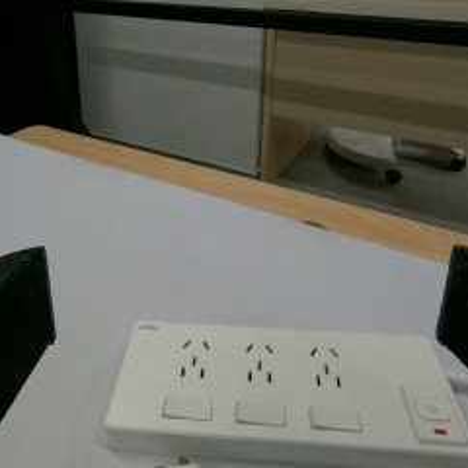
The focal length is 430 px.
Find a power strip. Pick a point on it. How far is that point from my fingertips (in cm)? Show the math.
Where the fingertips would meet: at (241, 258), depth ≈ 11.2 cm
Power strip: at (293, 396), depth ≈ 26.1 cm
Ahead = object depth - fingertip depth = 26.1 - 11.2 = 14.9 cm
Right of the fingertips ≈ 4.4 cm
Down from the fingertips ≈ 9.4 cm
Straight-line distance = √(ahead² + right² + down²) = √(14.9² + 4.4² + 9.4²) = 18.2 cm
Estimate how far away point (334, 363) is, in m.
0.28
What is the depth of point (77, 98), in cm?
160.3
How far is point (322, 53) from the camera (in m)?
1.36
